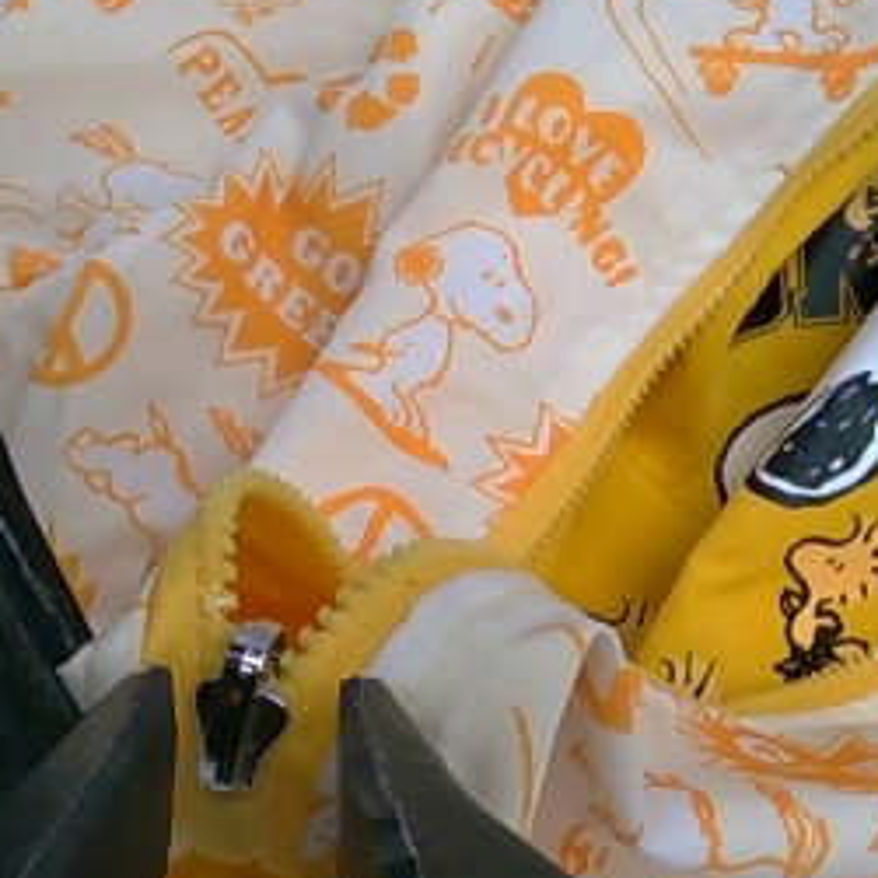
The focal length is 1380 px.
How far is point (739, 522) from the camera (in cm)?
28.8
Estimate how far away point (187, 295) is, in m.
0.318
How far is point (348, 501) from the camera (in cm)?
27.1
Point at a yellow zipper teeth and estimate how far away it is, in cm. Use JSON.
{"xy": [855, 138], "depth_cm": 30.3}
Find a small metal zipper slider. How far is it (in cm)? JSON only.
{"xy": [243, 715], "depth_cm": 15.4}
